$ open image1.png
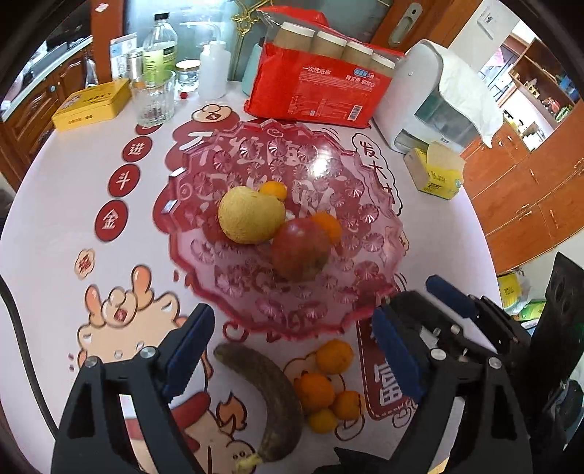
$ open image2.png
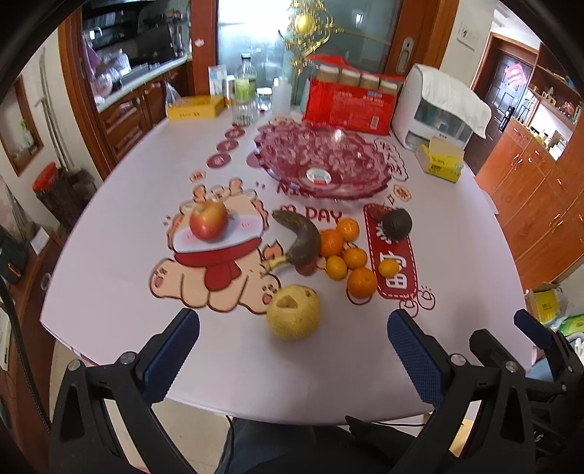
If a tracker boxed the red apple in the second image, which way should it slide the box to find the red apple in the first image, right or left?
Right.
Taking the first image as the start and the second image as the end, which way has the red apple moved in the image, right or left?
Left.
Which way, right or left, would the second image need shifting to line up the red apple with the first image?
Right.
